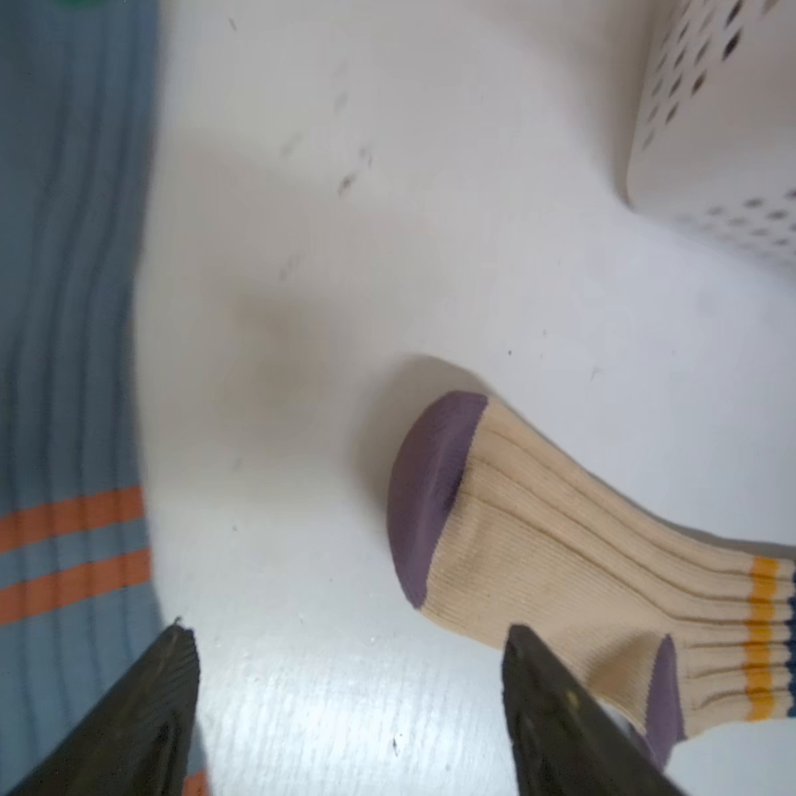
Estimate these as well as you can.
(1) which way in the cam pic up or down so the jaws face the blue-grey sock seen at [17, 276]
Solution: up
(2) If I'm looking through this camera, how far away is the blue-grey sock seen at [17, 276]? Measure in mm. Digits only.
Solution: 139
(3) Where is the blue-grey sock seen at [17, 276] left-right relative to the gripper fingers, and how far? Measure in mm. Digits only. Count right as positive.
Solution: -104
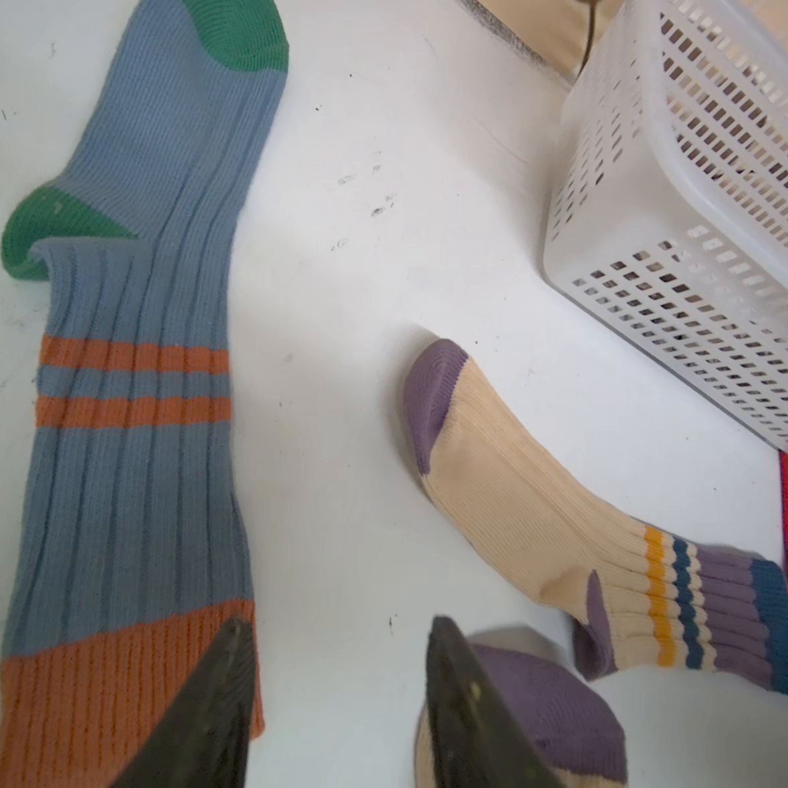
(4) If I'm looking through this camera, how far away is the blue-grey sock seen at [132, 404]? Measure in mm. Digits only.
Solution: 164
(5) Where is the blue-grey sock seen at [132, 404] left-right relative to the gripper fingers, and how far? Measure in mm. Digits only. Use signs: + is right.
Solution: -77
